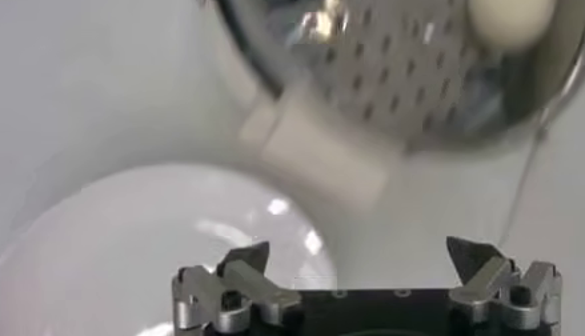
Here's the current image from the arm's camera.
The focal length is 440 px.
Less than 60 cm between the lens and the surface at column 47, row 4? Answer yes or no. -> yes
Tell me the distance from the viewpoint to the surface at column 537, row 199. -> 53 cm
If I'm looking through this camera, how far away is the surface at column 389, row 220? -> 49 cm
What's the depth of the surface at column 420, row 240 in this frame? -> 51 cm
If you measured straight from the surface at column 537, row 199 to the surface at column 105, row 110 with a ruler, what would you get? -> 50 cm
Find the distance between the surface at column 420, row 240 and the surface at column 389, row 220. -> 5 cm
